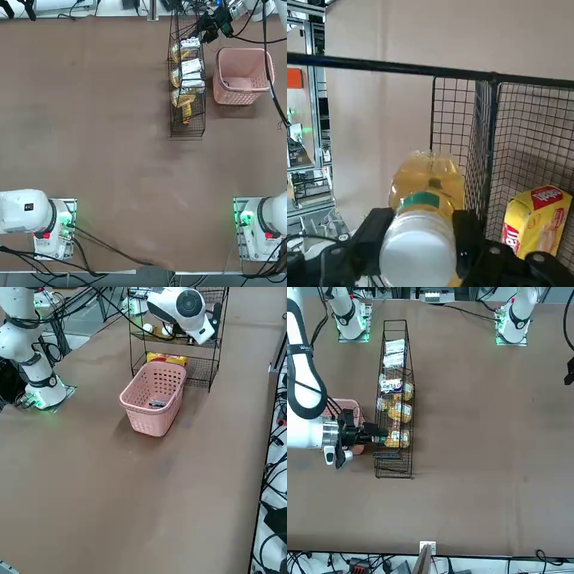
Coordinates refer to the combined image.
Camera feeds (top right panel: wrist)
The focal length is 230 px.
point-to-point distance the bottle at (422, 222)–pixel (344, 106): 112.6 cm
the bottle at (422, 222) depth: 10.7 cm
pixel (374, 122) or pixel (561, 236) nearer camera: pixel (561, 236)
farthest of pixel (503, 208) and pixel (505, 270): pixel (503, 208)
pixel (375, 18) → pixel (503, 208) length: 69.0 cm
